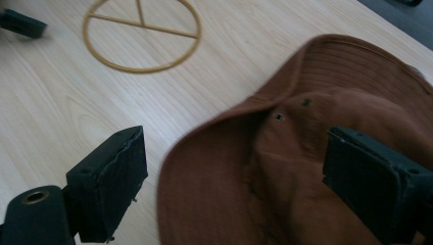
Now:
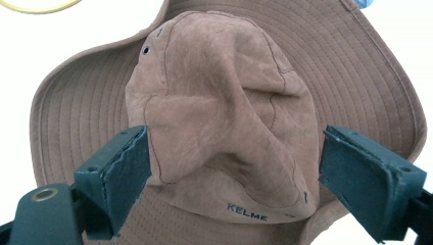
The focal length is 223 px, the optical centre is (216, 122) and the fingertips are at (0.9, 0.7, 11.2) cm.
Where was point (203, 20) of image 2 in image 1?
[365, 97]
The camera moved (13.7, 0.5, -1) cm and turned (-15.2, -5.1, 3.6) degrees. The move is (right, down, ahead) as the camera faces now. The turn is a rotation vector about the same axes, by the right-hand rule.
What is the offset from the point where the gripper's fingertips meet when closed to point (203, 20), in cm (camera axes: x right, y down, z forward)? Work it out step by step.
Same point in image 1: (365, 97)
Lens distortion: small
Without the rotation = (365, 97) rotated by (15.2, 5.1, -3.6) degrees = (405, 18)
Shift in x = 405 - 203 = 202 px
Pixels from centre = 405 - 216 = 189 px
Depth = (focal length * move right - pixels from centre * move ahead) / shift = (223 * 13.7 - 189 * (-1)) / 202 = (3055.1 - (-189)) / 202 = 3244.1 / 202 = 16.1 cm
Right of the camera = (x - centre x) * depth / focal length = (203 - 216) * 16.1 / 223 = -0.9 cm
Down from the camera = (y - centre y) * depth / focal length = (20 - 122) * 16.1 / 223 = -7.4 cm
Offset = (right, down, depth) - fingertips = (-0.9, -7.4, 16.1) - (0.9, 0.7, 11.2) = (-1.8, -8.1, 4.9) cm
If I closed now, would that point be between the fingertips? no
